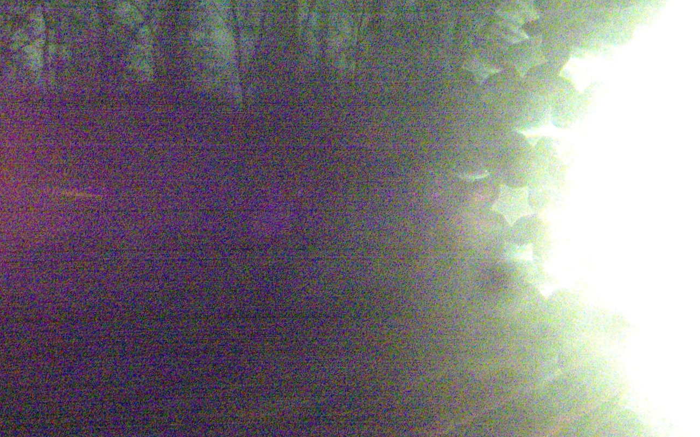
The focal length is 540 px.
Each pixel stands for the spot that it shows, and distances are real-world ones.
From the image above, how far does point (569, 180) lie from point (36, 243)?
12078mm

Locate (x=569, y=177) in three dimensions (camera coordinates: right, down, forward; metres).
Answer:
(4.83, -0.89, 11.90)

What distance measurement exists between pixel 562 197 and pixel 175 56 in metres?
8.56

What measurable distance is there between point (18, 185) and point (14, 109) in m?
0.98

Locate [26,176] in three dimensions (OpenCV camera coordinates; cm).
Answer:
(-419, -53, 689)

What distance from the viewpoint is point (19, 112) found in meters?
6.26

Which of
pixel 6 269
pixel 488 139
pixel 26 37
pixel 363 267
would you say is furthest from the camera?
pixel 488 139

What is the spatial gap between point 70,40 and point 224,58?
177 centimetres

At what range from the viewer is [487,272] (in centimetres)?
923

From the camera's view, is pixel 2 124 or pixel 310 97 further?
pixel 310 97

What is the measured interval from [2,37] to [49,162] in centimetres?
139

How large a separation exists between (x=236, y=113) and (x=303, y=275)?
415 centimetres

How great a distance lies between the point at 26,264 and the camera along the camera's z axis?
5.13m

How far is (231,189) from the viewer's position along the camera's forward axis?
7362 mm

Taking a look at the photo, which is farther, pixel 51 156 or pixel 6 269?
pixel 51 156

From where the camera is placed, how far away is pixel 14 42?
580 cm

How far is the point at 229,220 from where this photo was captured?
7320mm

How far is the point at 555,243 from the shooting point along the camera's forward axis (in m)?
11.4

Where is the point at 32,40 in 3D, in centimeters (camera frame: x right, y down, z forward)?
(-358, -193, 591)

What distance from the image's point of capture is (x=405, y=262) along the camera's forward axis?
8.85m

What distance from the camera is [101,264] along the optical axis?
6.31m

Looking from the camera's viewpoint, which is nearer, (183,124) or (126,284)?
(183,124)

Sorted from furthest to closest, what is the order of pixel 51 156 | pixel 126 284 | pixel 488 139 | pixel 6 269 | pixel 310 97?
pixel 488 139
pixel 126 284
pixel 310 97
pixel 51 156
pixel 6 269
